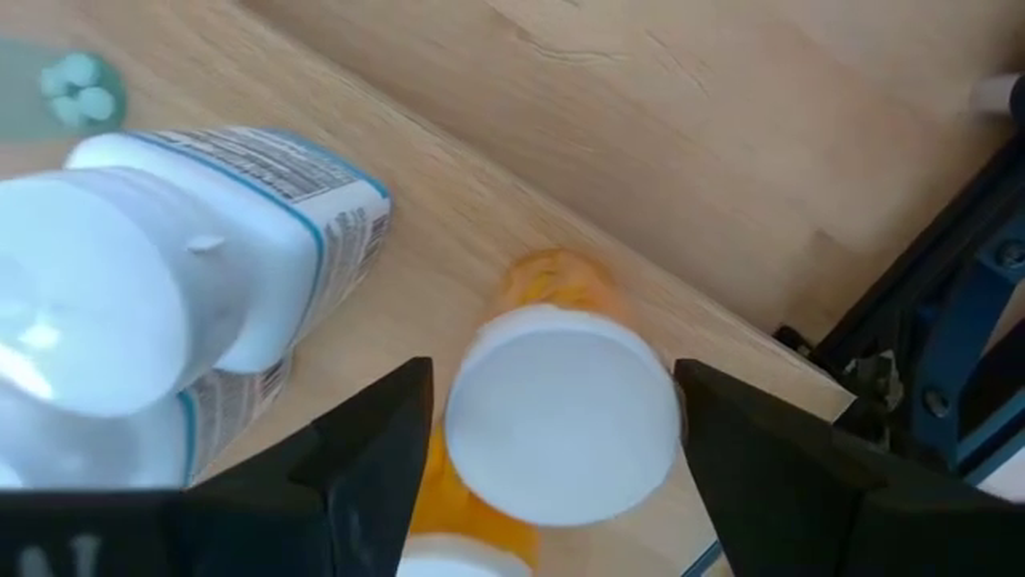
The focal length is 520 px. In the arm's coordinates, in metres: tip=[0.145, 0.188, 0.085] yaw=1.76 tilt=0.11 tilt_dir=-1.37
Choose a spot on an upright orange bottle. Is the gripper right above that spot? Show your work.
Upright orange bottle: pixel (558, 414)
Spot straight below the gripper: (564, 376)
Offset right in the picture ≈ -0.001 m
Offset up in the picture ≈ -0.001 m
Picture right, in the arm's axes = (cos(yaw), sin(yaw)) = (cos(1.76), sin(1.76)) = (-0.188, 0.982)
Picture up, in the arm's axes = (-sin(yaw), cos(yaw)) = (-0.982, -0.188)
Move = offset right * picture right + offset up * picture up = -0.001 * (-0.188, 0.982) + (-0.001) * (-0.982, -0.188) = (0.001, -0.001) m
Target = tip + move = (0.145, 0.188) + (0.001, -0.001) = (0.146, 0.187) m
Length of the move = sqrt(0.001^2 + (-0.001)^2) = 0.001 m
Lined up (within 0.02 m)? 0.001 < 0.02, so yes
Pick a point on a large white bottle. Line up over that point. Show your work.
Large white bottle: pixel (176, 289)
Spot straight below the gripper: (564, 376)
Offset right in the picture ≈ -0.059 m
Offset up in the picture ≈ 0.029 m
Picture right, in the arm's axes = (cos(yaw), sin(yaw)) = (cos(1.76), sin(1.76)) = (-0.188, 0.982)
Picture up, in the arm's axes = (-sin(yaw), cos(yaw)) = (-0.982, -0.188)
Move = offset right * picture right + offset up * picture up = -0.059 * (-0.188, 0.982) + 0.029 * (-0.982, -0.188) = (-0.017, -0.063) m
Target = tip + move = (0.145, 0.188) + (-0.017, -0.063) = (0.128, 0.125) m
Length of the move = sqrt((-0.017)^2 + (-0.063)^2) = 0.065 m
Lined up before the move (within 0.02 m)? 0.065 >= 0.02, so no
